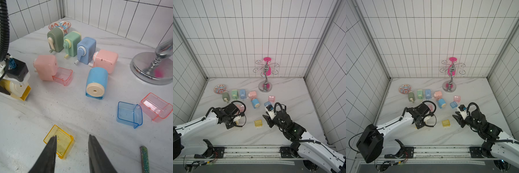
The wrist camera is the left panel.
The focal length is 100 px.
The lateral move that lines the hand up with the pink sharpener seen at (45, 67) is 4 inches left.
Moving straight along its axis, the tool tip reaches the level of the pink sharpener seen at (45, 67) after 10 inches.
